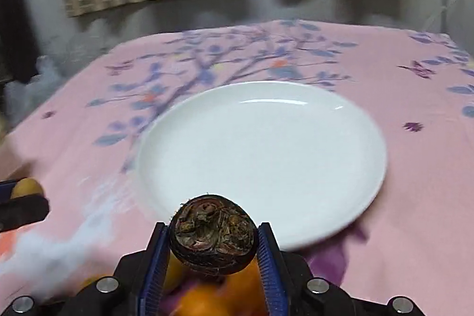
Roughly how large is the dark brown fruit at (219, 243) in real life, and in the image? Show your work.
Actual span ≈ 3.6 cm
Opposite edges: (179, 208), (246, 266)
Span in the image = √((246 - 179)² + (266 - 208)²) = 89 px
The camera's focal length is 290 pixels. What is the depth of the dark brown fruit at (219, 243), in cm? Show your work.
Distance from the camera = focal length × actual span / span in the image = 290 × 3.6 / 89 = 11.7 cm
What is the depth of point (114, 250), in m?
0.25
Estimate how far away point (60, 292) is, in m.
0.22
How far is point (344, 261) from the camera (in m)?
0.20
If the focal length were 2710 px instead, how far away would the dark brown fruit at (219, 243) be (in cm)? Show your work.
Distance from the camera = focal length × actual span / span in the image = 2710 × 3.6 / 89 = 109.6 cm
